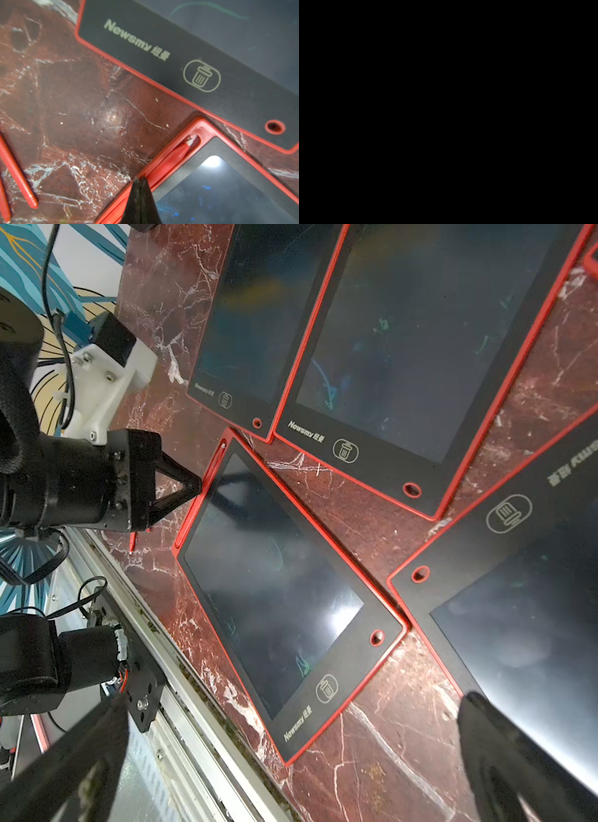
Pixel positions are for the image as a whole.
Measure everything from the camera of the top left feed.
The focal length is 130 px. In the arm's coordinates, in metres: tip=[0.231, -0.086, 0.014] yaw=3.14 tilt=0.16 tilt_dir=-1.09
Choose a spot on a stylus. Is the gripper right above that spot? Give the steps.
Stylus: pixel (172, 158)
Going straight down, the gripper lands at: (140, 177)
Error right in the picture ≈ 0.022 m
Error up in the picture ≈ 0.022 m
Picture right, in the arm's axes = (cos(yaw), sin(yaw)) = (cos(3.14), sin(3.14)) = (-1.000, 0.002)
Picture up, in the arm's axes = (-sin(yaw), cos(yaw)) = (-0.002, -1.000)
Move = error right × picture right + error up × picture up = 0.022 × (-1.000, 0.002) + 0.022 × (-0.002, -1.000) = (-0.022, -0.022) m
Target = tip + move = (0.231, -0.086) + (-0.022, -0.022) = (0.209, -0.108) m
Length of the move = √((-0.022)² + (-0.022)²) = 0.031 m
Lined up (within 0.02 m)? 0.031 ≥ 0.02, so no
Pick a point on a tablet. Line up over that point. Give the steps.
Tablet: pixel (242, 193)
Going straight down, the gripper lands at: (140, 177)
Error right in the picture ≈ 0.074 m
Error up in the picture ≈ -0.004 m
Picture right, in the arm's axes = (cos(yaw), sin(yaw)) = (cos(3.14), sin(3.14)) = (-1.000, 0.002)
Picture up, in the arm's axes = (-sin(yaw), cos(yaw)) = (-0.002, -1.000)
Move = error right × picture right + error up × picture up = 0.074 × (-1.000, 0.002) + (-0.004) × (-0.002, -1.000) = (-0.074, 0.004) m
Target = tip + move = (0.231, -0.086) + (-0.074, 0.004) = (0.157, -0.082) m
Length of the move = √((-0.074)² + 0.004²) = 0.074 m
Already lined up (within 0.02 m)? 0.074 ≥ 0.02, so no
